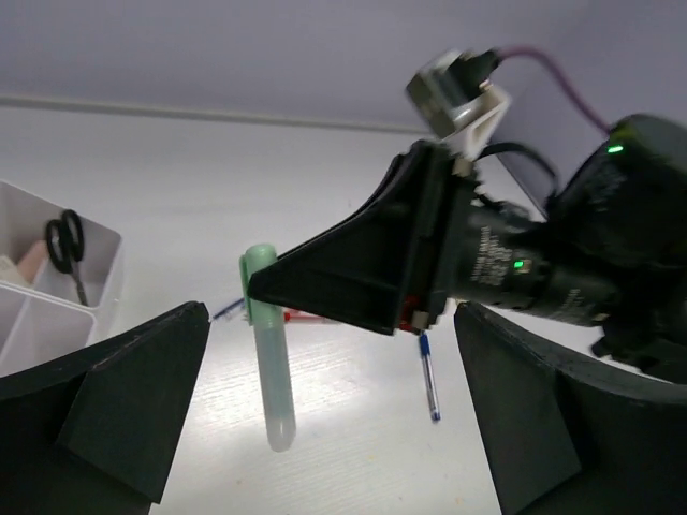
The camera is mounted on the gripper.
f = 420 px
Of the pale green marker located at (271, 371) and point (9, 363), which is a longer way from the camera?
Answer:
point (9, 363)
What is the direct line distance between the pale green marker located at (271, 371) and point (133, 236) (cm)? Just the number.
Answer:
35.2
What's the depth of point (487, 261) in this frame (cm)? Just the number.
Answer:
22.4
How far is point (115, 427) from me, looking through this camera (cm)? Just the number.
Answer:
9.2
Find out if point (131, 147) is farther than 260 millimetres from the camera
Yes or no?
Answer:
yes
